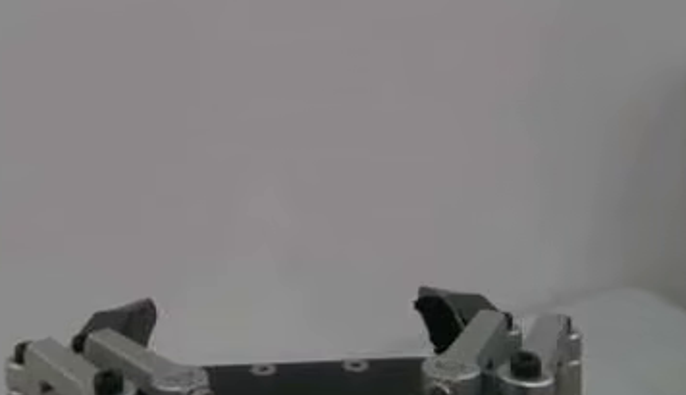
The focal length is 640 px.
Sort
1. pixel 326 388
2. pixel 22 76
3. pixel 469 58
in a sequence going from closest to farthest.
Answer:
pixel 326 388, pixel 22 76, pixel 469 58

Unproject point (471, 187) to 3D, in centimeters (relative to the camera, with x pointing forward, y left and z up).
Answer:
(71.7, -13.6, 1.2)

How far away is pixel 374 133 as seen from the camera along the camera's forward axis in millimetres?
682

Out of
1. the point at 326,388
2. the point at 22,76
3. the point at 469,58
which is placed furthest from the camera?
the point at 469,58

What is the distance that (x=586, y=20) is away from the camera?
0.70 meters

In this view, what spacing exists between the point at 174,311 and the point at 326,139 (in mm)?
247

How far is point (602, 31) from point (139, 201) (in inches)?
20.59

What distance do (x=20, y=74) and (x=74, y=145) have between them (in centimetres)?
8.9

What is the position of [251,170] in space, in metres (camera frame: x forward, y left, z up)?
(0.663, 0.098, 0.029)

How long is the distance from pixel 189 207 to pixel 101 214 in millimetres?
93

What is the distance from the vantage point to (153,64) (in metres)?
0.62

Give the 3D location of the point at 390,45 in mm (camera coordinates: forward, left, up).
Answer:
(665, -47, 159)

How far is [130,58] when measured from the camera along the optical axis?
61.3cm

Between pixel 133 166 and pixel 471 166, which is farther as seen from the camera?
pixel 471 166

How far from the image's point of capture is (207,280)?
2.226 feet

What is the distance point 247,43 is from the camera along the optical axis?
63.4cm

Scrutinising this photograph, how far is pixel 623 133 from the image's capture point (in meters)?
0.74

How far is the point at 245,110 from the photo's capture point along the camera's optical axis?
2.128 feet

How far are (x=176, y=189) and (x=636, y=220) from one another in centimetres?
51.4

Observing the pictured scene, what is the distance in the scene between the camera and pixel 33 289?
64.2 cm

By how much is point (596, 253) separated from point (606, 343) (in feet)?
0.43

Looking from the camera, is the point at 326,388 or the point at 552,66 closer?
the point at 326,388

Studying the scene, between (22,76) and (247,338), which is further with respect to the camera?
(247,338)
